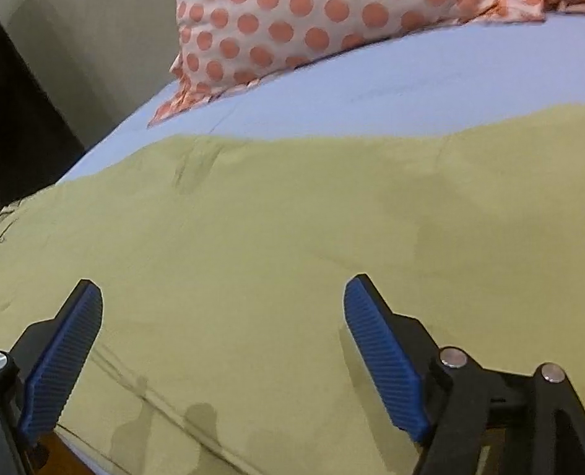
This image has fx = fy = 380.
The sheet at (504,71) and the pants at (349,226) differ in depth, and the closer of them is the pants.
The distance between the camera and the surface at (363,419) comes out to 12.0 centimetres.
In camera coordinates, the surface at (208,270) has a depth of 21.1 centimetres.
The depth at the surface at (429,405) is 7.4 centimetres.
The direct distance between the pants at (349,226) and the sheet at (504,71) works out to 18.0 centimetres.
